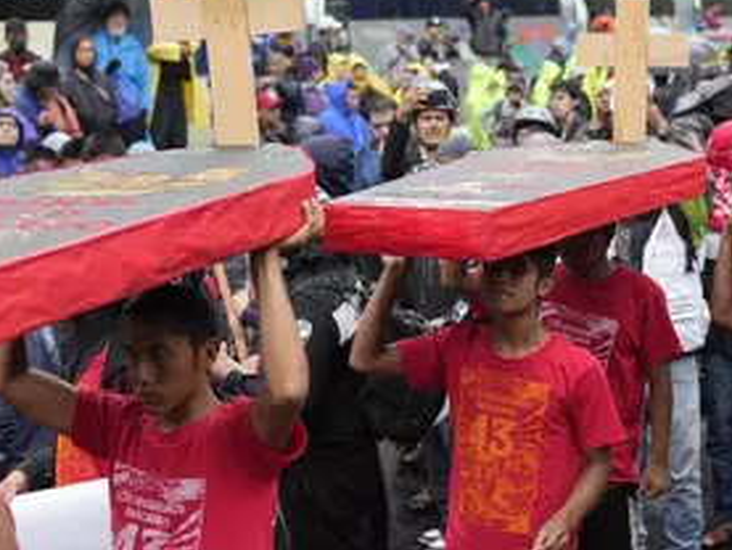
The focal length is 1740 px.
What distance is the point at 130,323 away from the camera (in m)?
3.59

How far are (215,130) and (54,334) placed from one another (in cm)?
196

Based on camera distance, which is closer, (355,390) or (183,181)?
(183,181)

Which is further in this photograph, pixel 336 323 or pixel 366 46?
pixel 366 46

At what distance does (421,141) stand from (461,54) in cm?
1785

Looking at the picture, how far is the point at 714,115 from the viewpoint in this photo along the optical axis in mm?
10269

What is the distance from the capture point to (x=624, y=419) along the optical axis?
548cm

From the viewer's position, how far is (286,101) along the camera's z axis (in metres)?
14.7

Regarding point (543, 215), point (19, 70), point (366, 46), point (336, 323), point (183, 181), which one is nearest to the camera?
point (183, 181)

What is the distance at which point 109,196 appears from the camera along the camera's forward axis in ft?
10.2

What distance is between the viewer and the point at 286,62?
16.7 metres

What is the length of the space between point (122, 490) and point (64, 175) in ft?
2.29

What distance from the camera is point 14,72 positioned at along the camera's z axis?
13592 mm

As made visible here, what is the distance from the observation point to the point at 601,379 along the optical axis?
4508 millimetres

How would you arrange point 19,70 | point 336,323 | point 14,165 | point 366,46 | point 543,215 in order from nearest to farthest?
1. point 543,215
2. point 336,323
3. point 14,165
4. point 19,70
5. point 366,46

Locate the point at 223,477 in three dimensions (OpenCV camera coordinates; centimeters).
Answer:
(-30, 42, 362)

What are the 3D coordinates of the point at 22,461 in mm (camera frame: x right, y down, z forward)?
(-1092, 592, 5498)

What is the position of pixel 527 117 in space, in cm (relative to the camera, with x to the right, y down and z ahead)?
(85, -83, 917)

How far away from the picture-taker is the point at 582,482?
4481mm

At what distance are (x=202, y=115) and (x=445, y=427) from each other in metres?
8.27

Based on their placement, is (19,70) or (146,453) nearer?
(146,453)

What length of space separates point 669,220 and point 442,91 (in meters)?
2.77

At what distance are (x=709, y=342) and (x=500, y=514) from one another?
322 centimetres
